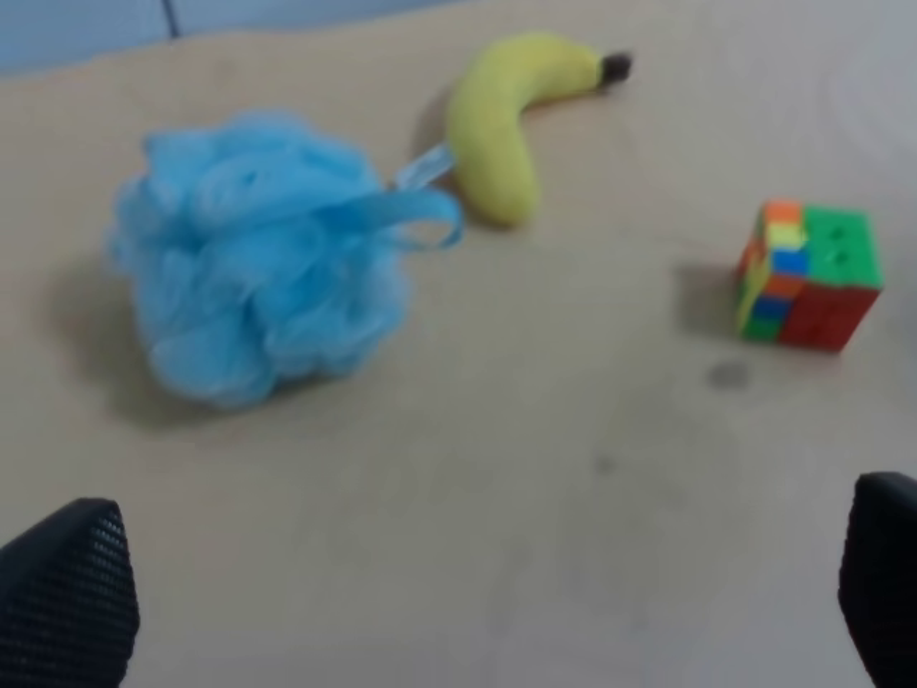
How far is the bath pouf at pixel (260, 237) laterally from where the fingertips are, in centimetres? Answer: For the bath pouf at pixel (260, 237): 8.9 centimetres left.
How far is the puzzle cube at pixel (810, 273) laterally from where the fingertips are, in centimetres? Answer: For the puzzle cube at pixel (810, 273): 17.3 centimetres right.
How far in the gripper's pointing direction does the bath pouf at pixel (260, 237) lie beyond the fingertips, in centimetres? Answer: 27.2 centimetres more.
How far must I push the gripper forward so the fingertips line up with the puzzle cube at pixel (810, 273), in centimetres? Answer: Approximately 31.5 centimetres.
